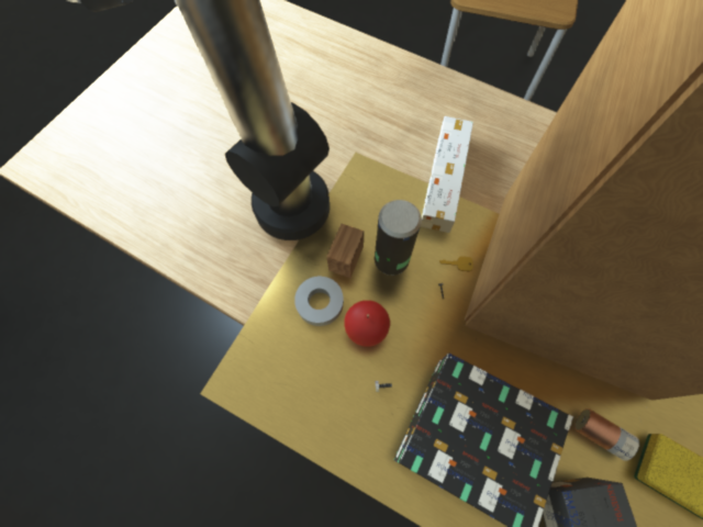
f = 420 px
depth to the can at (395, 236) - 50.5 cm
the spot at (316, 302) distance from lens - 61.0 cm
real distance the can at (395, 236) to the block at (345, 250) - 10.1 cm
range to the box at (447, 175) - 64.8 cm
depth margin the spot at (53, 270) over the battery at (606, 434) - 110.6 cm
camera range to the block at (345, 250) - 58.3 cm
the spot at (303, 191)-the spot at (582, 98) closer to camera - the spot at (582, 98)
closer to viewer the spot at (402, 32) vs the spot at (636, 484) - the spot at (636, 484)
